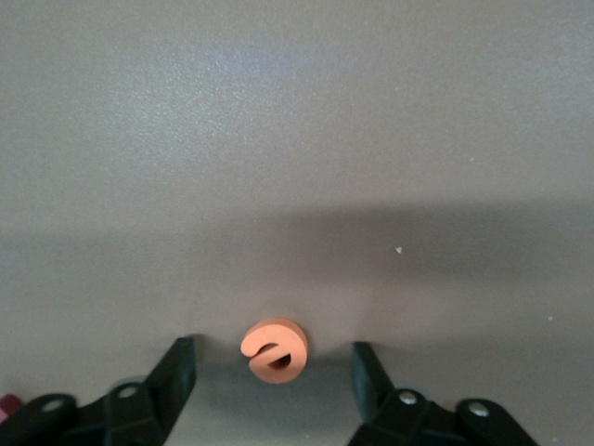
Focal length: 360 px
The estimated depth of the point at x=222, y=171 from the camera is 144 mm.
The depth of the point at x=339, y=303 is 147 mm.
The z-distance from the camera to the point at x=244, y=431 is 160 mm.
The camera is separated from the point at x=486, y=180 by 135 mm.
